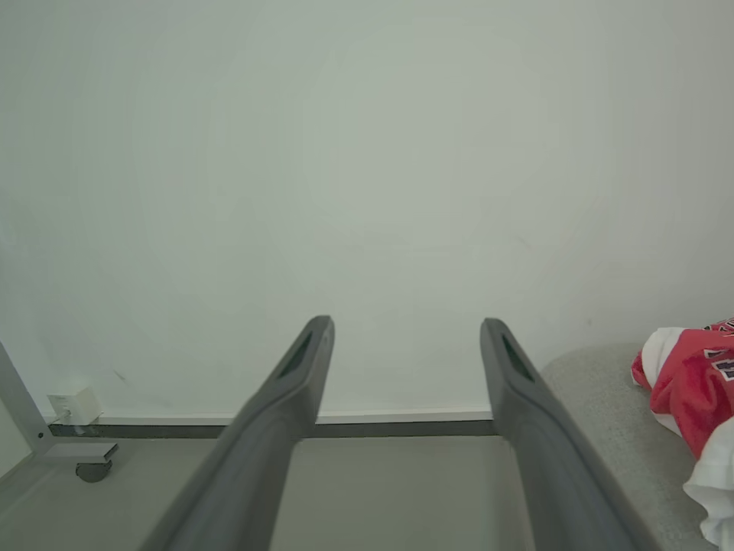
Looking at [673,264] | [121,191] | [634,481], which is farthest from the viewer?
[121,191]

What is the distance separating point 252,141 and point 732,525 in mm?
737

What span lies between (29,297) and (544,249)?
108.6cm

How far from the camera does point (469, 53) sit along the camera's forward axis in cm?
54.8

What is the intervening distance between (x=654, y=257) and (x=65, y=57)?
41.12 inches

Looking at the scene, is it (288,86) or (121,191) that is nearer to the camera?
(288,86)

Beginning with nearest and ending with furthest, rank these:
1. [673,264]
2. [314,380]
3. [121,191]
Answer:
[314,380]
[673,264]
[121,191]

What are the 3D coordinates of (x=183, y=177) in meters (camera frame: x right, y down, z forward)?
(-0.323, -0.173, 0.712)

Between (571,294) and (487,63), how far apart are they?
39.4 centimetres

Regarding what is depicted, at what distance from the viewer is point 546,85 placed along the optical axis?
0.54 metres

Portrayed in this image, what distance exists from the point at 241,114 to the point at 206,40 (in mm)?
114

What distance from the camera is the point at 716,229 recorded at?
0.53 meters

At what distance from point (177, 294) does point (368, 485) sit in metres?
0.54

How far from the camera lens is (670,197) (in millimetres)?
536

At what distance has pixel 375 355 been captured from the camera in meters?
0.74

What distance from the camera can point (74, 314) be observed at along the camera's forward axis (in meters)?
0.87

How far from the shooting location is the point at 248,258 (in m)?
0.74

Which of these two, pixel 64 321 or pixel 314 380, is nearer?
pixel 314 380

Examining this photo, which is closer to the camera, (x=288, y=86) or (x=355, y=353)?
(x=288, y=86)

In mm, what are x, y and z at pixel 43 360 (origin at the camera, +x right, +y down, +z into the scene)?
(-771, 203, 941)

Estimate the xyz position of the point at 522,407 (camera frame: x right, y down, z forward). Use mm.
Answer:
(33, 28, 74)

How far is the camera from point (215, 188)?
0.71 m

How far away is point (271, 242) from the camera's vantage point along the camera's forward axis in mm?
716
